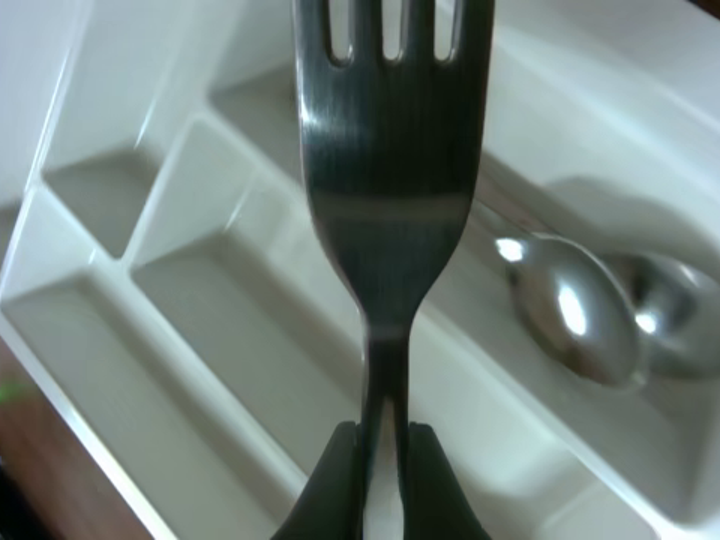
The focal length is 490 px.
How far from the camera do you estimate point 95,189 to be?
0.281 metres

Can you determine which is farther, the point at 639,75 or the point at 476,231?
the point at 476,231

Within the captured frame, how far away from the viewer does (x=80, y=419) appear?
295mm

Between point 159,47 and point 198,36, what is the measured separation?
2.2 centimetres

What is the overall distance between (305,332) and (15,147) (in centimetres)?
24.7

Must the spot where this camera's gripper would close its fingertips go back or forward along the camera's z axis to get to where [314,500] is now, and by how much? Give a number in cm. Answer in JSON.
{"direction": "back", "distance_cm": 3.0}

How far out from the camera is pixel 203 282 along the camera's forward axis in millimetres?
266

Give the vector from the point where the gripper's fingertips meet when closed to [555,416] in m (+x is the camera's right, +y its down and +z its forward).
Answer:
(0.062, 0.015, 0.067)

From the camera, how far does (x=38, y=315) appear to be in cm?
32.3

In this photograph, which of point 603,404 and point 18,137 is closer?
point 603,404

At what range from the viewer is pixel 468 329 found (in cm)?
17.5

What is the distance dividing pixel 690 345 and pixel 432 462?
0.153 meters

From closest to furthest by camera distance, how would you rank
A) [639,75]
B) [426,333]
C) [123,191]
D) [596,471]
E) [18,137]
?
[639,75] → [596,471] → [426,333] → [123,191] → [18,137]

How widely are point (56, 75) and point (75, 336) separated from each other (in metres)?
0.161

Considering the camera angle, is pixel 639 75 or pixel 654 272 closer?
pixel 639 75

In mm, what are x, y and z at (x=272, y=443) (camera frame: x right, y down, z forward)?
(-40, 80, 225)

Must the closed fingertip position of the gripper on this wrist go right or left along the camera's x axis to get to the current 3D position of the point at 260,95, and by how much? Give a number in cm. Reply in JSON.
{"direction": "left", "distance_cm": 4.9}

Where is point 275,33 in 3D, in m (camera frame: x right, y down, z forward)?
(-0.037, -0.103, 0.212)

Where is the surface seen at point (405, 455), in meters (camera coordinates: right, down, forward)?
(0.008, 0.032, 0.083)

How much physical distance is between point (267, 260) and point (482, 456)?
0.149 m

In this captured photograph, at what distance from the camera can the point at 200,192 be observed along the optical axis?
0.247 meters

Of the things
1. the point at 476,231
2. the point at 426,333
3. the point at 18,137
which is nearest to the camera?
the point at 476,231

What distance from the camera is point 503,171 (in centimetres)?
20.1

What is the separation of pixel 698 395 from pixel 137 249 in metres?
0.258

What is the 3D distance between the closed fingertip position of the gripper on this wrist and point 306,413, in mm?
149

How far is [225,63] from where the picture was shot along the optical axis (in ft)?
0.689

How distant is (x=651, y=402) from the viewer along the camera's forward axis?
0.589ft
